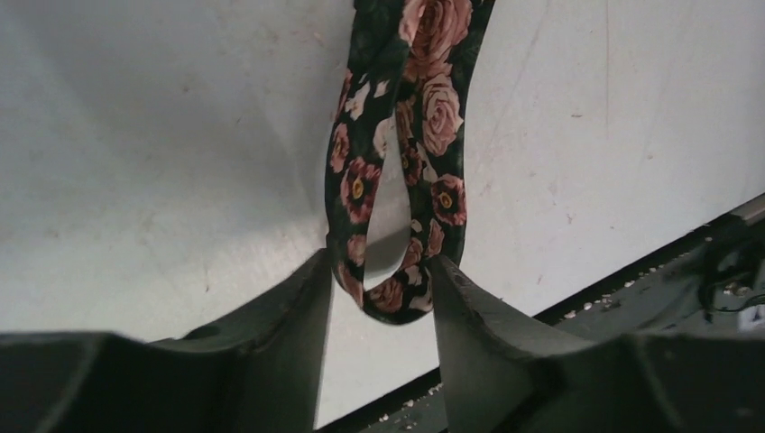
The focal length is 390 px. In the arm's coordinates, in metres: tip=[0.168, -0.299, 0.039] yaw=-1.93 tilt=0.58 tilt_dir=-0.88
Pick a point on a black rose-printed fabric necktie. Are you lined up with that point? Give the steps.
Black rose-printed fabric necktie: pixel (431, 69)
Where the gripper would land: (356, 230)
Gap right in the picture ≈ 0.024 m
Gap up in the picture ≈ 0.069 m
Picture right, in the arm's axes = (cos(yaw), sin(yaw)) = (cos(-1.93), sin(-1.93)) = (-0.352, -0.936)
Picture up, in the arm's axes = (-sin(yaw), cos(yaw)) = (0.936, -0.352)
Move = gap right * picture right + gap up * picture up = 0.024 * (-0.352, -0.936) + 0.069 * (0.936, -0.352) = (0.056, -0.047) m
Goal = tip + move = (0.168, -0.299) + (0.056, -0.047) = (0.224, -0.346) m
Length of the move = sqrt(0.056^2 + (-0.047)^2) = 0.073 m
Lined up (within 0.02 m)? 0.073 >= 0.02, so no
